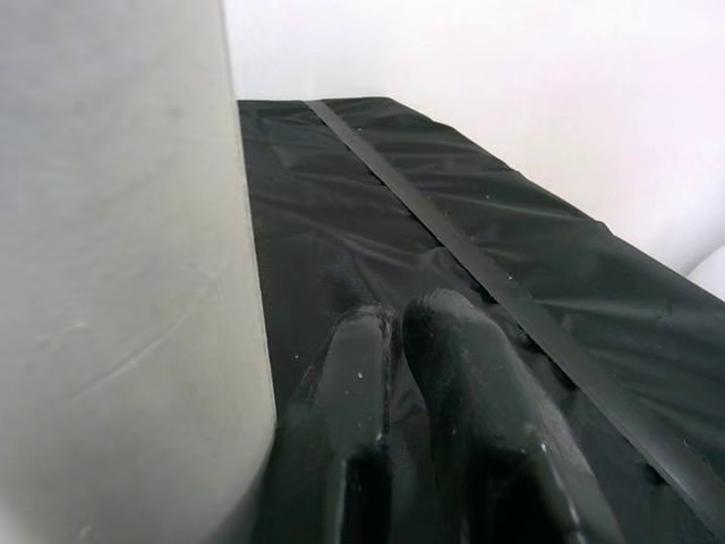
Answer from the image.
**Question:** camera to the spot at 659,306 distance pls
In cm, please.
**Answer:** 20.7 centimetres

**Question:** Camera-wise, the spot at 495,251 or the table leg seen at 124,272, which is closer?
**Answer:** the table leg seen at 124,272

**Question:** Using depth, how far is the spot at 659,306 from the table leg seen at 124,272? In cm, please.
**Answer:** 22.1 centimetres

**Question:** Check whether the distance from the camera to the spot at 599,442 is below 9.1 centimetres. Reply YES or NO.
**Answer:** NO

